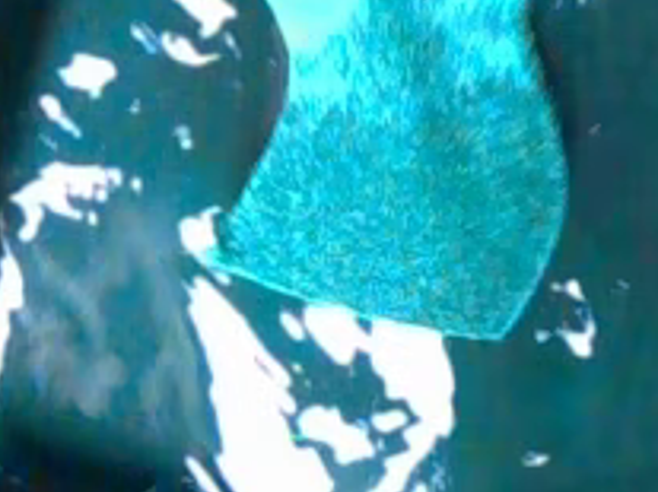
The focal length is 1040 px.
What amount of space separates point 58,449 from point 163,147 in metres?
0.081

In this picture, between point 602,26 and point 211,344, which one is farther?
point 211,344

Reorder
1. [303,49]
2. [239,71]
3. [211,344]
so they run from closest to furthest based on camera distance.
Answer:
[303,49] → [239,71] → [211,344]

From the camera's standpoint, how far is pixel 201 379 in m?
0.258

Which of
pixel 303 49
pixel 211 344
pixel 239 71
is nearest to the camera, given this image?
pixel 303 49

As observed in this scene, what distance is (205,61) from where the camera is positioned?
0.755 feet

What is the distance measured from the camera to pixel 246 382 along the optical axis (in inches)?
10.11

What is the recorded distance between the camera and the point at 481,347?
24.6cm

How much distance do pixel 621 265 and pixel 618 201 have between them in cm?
1.6

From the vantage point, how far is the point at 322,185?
0.211m

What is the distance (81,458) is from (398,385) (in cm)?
7.8

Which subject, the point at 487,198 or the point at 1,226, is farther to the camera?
the point at 1,226

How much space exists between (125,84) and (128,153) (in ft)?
0.051

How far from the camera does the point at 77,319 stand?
25.6 centimetres

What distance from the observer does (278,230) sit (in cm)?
21.8

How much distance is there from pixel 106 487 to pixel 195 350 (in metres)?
0.043

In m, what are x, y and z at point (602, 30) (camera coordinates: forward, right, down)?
(0.215, 0.059, -0.047)

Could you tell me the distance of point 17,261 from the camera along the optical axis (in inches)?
9.94

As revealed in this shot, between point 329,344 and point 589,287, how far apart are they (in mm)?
62

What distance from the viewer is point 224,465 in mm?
266

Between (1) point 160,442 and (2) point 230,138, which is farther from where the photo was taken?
(1) point 160,442

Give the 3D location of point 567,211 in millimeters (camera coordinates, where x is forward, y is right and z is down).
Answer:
(230, 54, -8)

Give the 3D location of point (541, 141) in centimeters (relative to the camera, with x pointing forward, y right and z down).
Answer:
(20.6, 4.3, -2.1)
